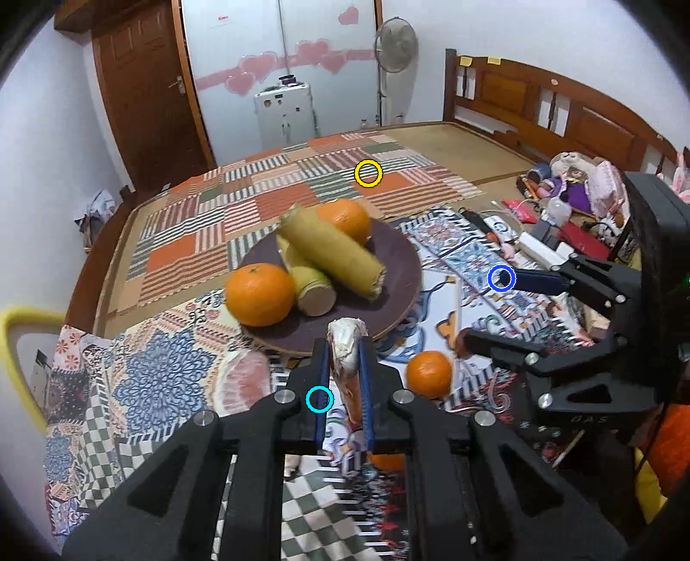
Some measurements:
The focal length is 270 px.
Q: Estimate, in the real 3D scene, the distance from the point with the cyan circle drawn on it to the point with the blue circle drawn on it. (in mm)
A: 175 millimetres
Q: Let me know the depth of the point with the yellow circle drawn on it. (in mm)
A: 880 millimetres
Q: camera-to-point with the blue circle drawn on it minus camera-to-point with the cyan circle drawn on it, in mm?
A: 106 millimetres
